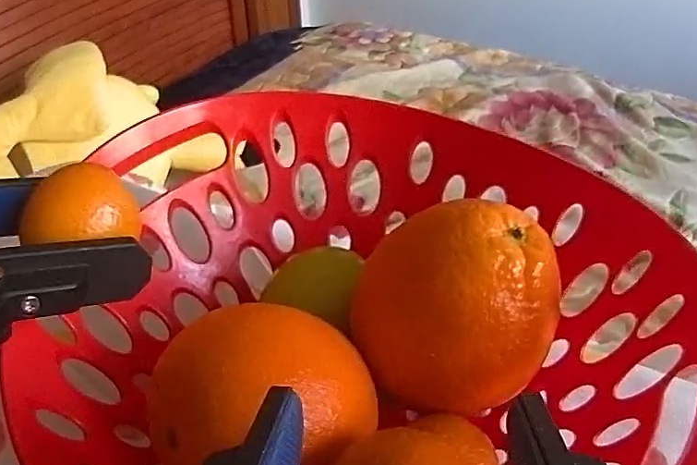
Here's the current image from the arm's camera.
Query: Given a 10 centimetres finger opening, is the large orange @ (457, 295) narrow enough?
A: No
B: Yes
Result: B
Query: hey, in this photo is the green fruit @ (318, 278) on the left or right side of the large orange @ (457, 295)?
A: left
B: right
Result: A
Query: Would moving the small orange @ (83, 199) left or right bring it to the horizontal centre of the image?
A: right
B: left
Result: A
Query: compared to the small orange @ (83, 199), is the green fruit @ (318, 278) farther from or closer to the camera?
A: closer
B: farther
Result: B
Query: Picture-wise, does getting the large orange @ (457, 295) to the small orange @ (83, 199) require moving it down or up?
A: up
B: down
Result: A
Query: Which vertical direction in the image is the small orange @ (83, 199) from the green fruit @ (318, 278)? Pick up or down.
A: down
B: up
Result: B
